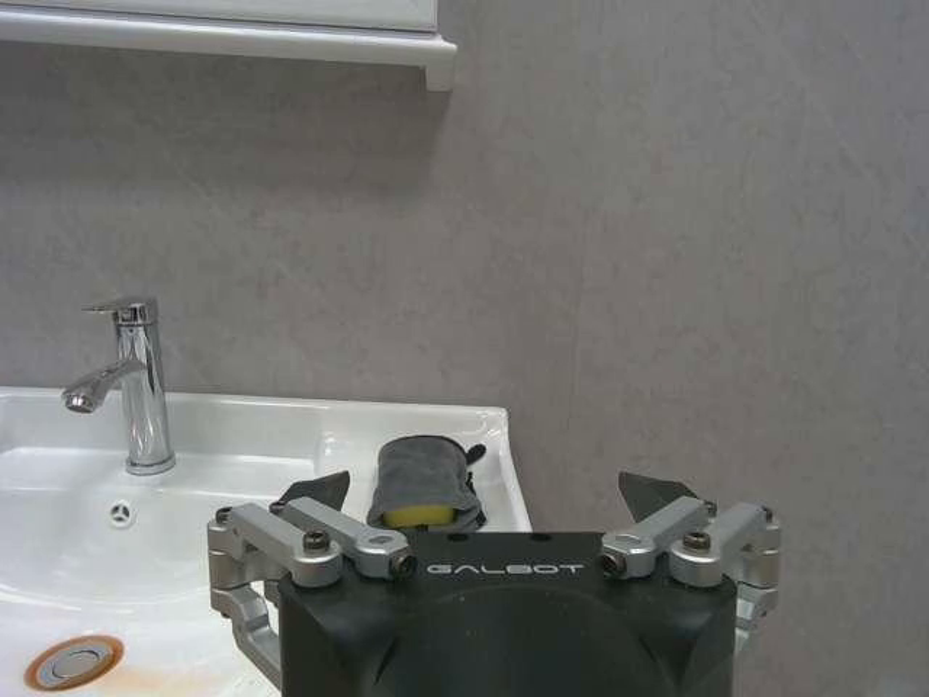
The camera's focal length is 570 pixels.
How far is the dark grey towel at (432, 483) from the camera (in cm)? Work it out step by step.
Actual size ≈ 9.1 cm
Edge pixels: (378, 483), (471, 483)
Size in pixels = 471 - 378 = 93 px
Distance from the camera = focal length * actual size / size in pixels = 570 * 9.1 / 93 = 55.8 cm
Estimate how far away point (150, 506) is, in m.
0.586
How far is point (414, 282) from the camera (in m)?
0.680
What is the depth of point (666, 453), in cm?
73.1
